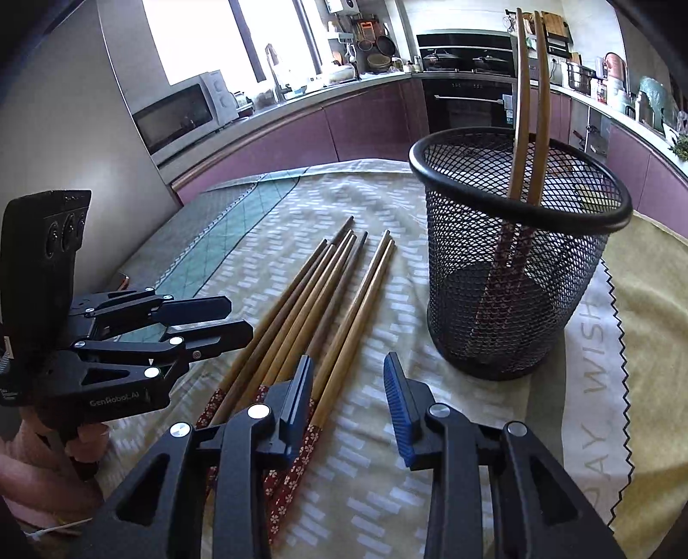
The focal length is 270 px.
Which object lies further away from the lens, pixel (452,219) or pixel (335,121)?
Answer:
Pixel (335,121).
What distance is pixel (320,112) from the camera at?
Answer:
About 92.6 cm.
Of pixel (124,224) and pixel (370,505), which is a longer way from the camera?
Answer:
Pixel (124,224).
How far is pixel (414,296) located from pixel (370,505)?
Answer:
About 12.5 cm.
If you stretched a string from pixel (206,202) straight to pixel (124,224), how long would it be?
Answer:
About 19.7 cm.
